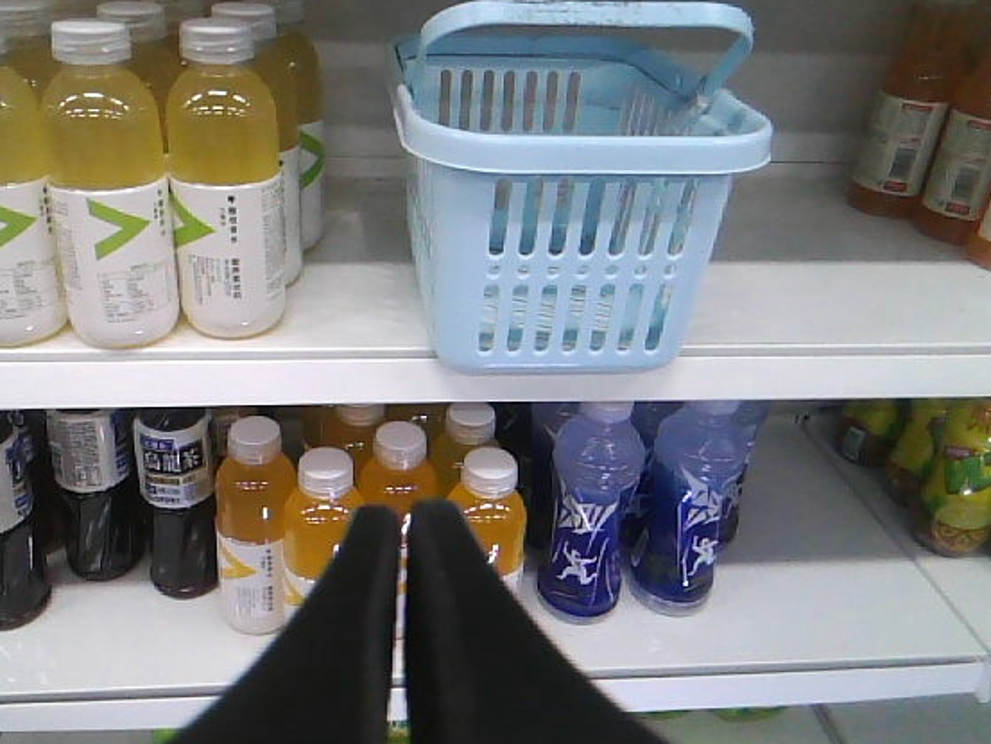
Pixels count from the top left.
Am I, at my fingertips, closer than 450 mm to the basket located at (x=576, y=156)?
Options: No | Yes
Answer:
Yes
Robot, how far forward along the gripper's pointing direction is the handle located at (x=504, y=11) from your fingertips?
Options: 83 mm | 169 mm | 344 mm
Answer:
344 mm
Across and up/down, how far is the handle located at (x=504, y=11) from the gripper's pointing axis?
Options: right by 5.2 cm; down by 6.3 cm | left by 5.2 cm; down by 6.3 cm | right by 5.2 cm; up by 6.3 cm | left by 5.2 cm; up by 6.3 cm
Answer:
right by 5.2 cm; up by 6.3 cm
